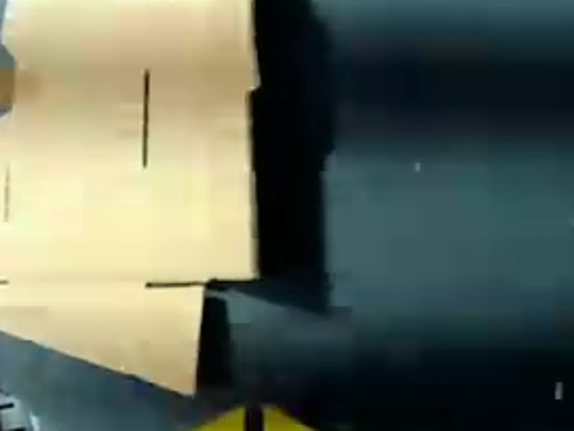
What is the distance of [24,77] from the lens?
0.943ft

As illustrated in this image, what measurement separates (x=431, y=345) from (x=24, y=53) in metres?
0.350

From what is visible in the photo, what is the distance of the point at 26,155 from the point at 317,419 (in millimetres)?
260

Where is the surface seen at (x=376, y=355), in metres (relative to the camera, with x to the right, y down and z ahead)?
(0.024, 0.037, 0.113)

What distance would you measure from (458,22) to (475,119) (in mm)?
27

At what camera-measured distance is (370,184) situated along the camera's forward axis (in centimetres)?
11.7

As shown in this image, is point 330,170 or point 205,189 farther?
point 205,189

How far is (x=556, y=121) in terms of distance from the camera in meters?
0.088

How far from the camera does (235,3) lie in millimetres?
118

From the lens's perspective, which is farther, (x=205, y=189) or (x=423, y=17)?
(x=205, y=189)

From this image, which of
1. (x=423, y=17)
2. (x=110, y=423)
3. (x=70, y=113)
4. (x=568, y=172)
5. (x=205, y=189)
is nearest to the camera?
(x=568, y=172)

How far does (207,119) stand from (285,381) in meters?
0.093

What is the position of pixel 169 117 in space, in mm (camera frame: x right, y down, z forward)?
(-46, -39, 168)

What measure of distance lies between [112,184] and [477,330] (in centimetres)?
16.3

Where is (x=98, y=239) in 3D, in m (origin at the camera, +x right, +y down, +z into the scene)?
(-0.090, 0.011, 0.197)

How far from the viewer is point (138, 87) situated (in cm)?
18.4

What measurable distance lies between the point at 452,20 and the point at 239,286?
10.4cm

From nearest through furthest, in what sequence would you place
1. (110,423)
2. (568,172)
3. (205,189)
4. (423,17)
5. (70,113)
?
(568,172), (423,17), (205,189), (110,423), (70,113)

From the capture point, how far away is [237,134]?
0.371 feet

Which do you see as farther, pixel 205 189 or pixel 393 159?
pixel 205 189

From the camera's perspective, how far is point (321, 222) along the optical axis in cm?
12.6

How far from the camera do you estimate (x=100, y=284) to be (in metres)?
0.193

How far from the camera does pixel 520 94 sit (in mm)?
94
